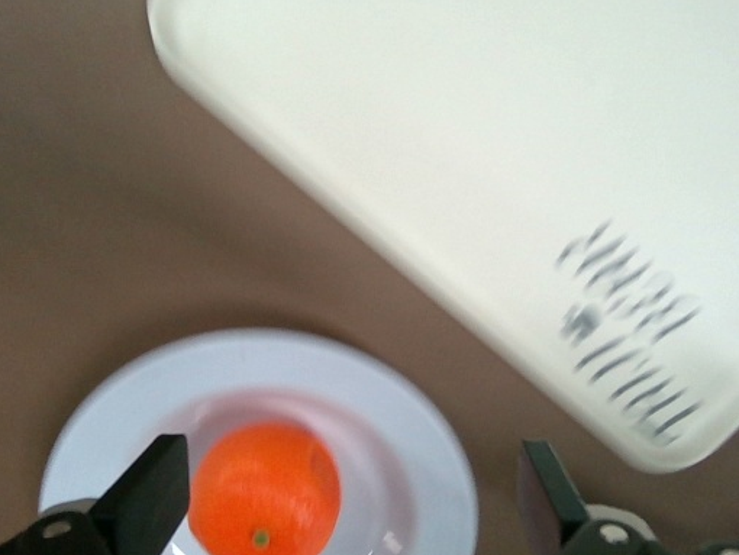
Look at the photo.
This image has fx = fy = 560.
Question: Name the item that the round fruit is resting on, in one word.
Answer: Plate

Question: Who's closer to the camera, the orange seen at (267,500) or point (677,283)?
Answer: The orange seen at (267,500).

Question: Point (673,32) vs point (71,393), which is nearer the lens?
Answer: Point (673,32).

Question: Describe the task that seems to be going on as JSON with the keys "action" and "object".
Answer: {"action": "pick up or place", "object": "orange fruit"}

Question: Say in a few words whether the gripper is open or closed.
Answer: It is open

